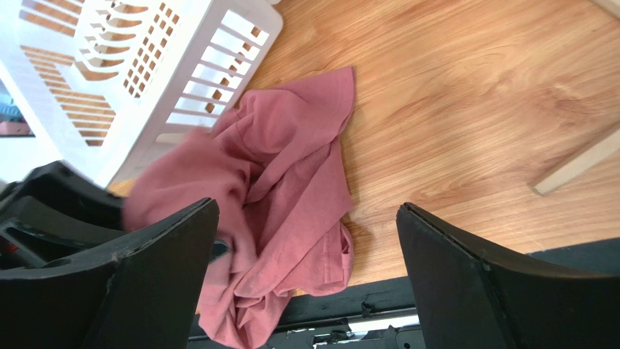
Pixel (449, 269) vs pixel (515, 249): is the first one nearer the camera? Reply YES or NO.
YES
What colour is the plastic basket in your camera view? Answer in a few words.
White.
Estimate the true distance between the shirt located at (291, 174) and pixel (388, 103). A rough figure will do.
128 mm
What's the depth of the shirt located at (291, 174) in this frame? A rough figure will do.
342 mm
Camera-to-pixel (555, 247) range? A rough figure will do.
266 mm
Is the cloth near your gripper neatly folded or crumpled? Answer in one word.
Crumpled
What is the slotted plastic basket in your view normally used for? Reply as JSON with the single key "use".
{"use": "holding or carrying laundry"}
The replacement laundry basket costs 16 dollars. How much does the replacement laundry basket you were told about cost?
The replacement laundry basket costs 16 dollars.
